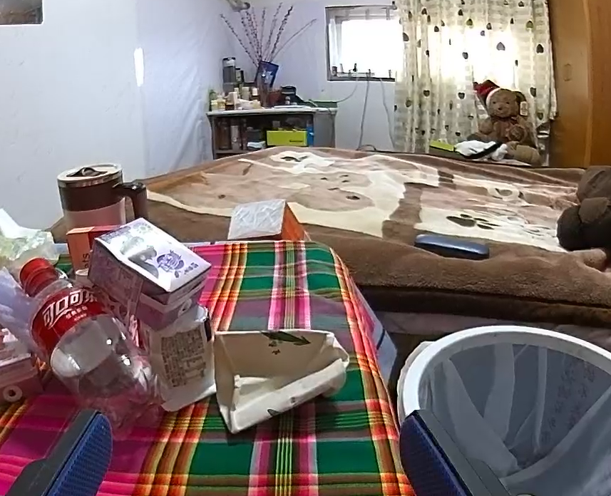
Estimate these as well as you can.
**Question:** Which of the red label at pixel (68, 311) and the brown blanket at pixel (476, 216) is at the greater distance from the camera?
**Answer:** brown blanket

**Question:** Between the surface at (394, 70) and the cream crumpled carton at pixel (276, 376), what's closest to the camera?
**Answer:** cream crumpled carton at pixel (276, 376)

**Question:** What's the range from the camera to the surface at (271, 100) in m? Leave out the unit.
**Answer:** 2.7

